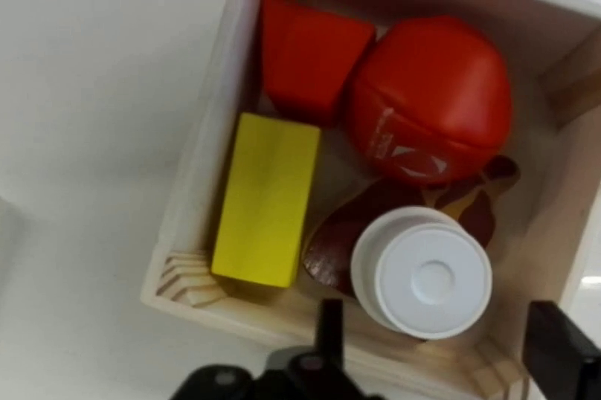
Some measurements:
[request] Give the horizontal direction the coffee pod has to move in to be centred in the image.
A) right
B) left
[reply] B) left
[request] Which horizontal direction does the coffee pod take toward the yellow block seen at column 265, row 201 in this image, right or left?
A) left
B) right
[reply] A) left
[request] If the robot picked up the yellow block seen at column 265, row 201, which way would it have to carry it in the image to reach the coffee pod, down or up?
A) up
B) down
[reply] B) down
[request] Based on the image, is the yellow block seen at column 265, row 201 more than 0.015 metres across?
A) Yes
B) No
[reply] A) Yes
